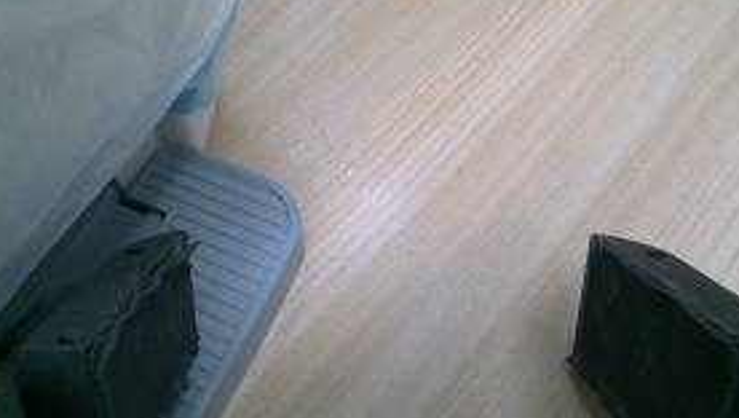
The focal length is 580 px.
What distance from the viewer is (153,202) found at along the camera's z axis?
0.13 m

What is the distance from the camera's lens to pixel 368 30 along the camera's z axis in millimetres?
170

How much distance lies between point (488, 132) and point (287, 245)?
56 mm

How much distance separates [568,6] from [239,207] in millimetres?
106

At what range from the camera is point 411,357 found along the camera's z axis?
115 mm

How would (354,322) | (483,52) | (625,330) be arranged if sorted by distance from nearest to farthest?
(625,330) < (354,322) < (483,52)

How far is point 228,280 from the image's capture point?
4.67 inches

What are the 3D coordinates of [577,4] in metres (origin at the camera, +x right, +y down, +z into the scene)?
(0.056, -0.055, 0.163)

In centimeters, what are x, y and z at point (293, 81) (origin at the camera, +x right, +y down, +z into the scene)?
(-2.1, -3.5, 16.2)

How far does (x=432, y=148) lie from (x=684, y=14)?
0.08m

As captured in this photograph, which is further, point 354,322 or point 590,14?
point 590,14

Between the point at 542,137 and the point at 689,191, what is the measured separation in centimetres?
3.3

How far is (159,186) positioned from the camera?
0.427ft

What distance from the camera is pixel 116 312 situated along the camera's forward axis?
7.1 centimetres

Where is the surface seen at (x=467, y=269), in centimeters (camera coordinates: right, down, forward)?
(2.0, 1.3, 12.2)

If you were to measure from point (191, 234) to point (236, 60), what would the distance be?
0.07 meters

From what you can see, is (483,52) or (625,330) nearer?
(625,330)

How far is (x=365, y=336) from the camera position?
0.12 metres

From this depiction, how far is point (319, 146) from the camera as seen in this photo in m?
0.14

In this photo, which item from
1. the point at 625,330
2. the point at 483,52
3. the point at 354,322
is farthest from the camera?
the point at 483,52

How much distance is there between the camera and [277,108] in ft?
0.51

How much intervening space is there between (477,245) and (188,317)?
6.2 centimetres

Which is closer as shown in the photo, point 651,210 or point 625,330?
point 625,330
